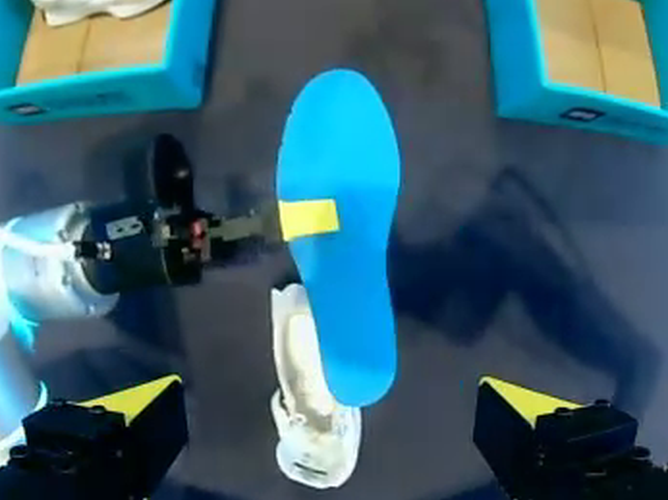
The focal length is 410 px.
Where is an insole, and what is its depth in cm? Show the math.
Position in the image: (336, 149)
Opposite edges: (290, 238), (387, 238)
Size in pixels = 387 − 290 = 97 px
Actual size ≈ 6.9 cm
Depth = focal length × actual size ÷ size in pixels = 410 × 6.9 ÷ 97 = 29.2 cm
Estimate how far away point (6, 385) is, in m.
0.509
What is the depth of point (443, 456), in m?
0.531
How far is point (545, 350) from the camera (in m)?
0.534
